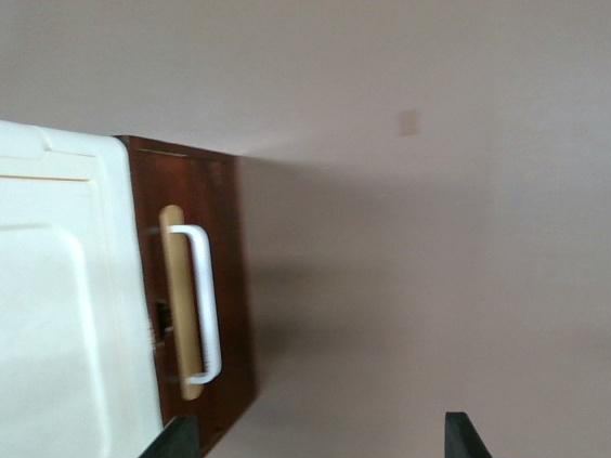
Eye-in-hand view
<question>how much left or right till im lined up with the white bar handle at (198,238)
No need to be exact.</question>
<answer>left by 14 centimeters</answer>
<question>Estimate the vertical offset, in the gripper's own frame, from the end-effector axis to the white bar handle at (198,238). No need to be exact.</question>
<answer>up by 4 centimeters</answer>
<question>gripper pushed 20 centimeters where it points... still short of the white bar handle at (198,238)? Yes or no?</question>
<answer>yes</answer>
